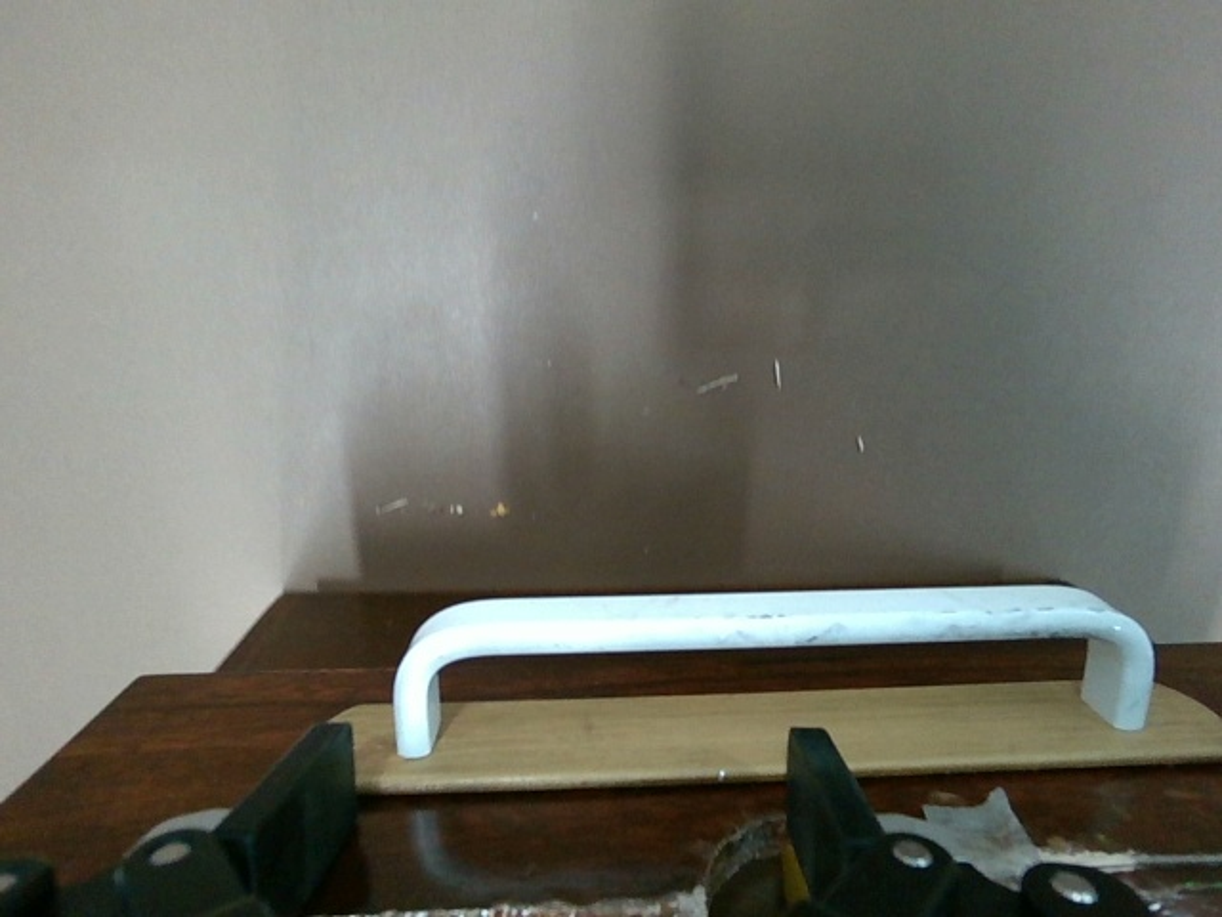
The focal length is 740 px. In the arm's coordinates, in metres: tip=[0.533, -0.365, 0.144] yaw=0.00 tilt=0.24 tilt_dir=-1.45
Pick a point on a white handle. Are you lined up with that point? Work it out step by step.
White handle: pixel (990, 612)
Spot straight below the gripper: (572, 703)
Error right in the picture: about 0.094 m
Error up in the picture: about 0.028 m
Picture right, in the arm's axes = (cos(yaw), sin(yaw)) = (cos(0.00), sin(0.00)) = (1.000, 0.000)
Picture up, in the arm's axes = (-sin(yaw), cos(yaw)) = (0.000, 1.000)
Move = error right * picture right + error up * picture up = 0.094 * (1.000, 0.000) + 0.028 * (0.000, 1.000) = (0.094, 0.028) m
Goal = tip + move = (0.533, -0.365) + (0.094, 0.028) = (0.627, -0.337) m
Distance to move = sqrt(0.094^2 + 0.028^2) = 0.098 m
Lined up (within 0.02 m)? 0.098 >= 0.02, so no
